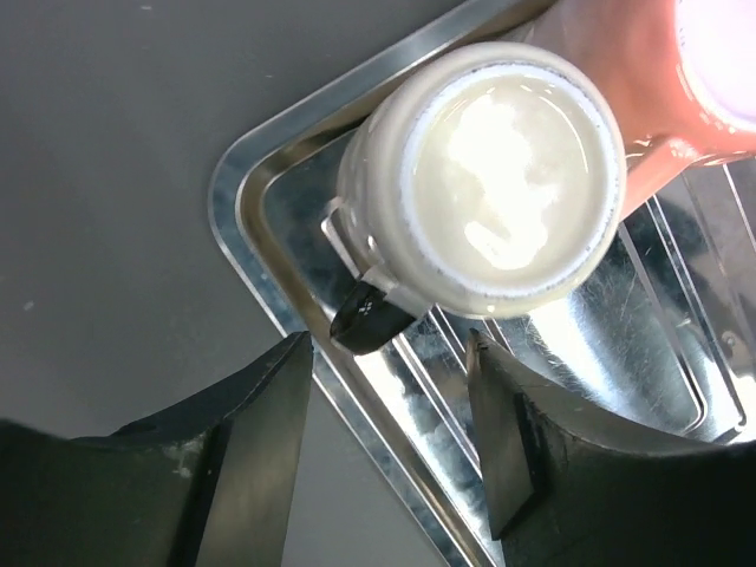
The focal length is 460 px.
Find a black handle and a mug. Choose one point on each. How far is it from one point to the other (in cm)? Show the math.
Black handle: at (369, 319), depth ≈ 15.9 cm
Mug: at (476, 206), depth ≈ 13.3 cm
Offset in the image plane ≈ 4.7 cm
Depth offset = 15.9 − 13.3 = 2.6 cm
Distance = √(offset in the image plane² + depth offset²) = √(4.7² + 2.6²) = 5.4 cm
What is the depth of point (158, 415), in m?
0.083
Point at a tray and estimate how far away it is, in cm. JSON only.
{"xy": [652, 339], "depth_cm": 25.5}
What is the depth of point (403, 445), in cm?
23.6
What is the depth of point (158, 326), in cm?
20.7
